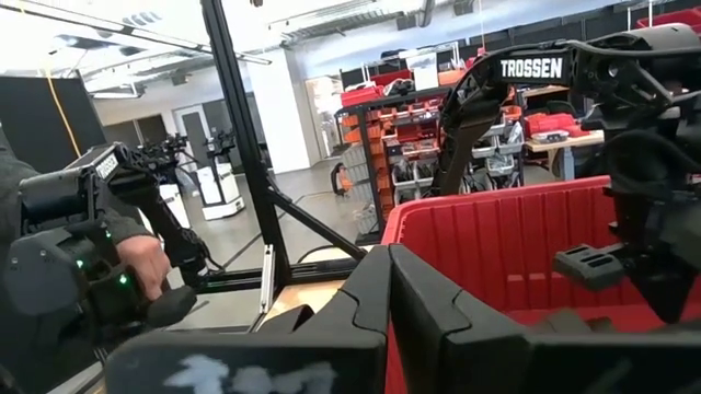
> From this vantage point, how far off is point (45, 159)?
about 2014 mm
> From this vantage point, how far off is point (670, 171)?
about 293 mm
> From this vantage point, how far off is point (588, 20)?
about 3956 mm
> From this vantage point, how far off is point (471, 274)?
about 562 mm
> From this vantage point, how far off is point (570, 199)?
about 504 mm
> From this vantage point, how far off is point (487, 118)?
about 547 mm
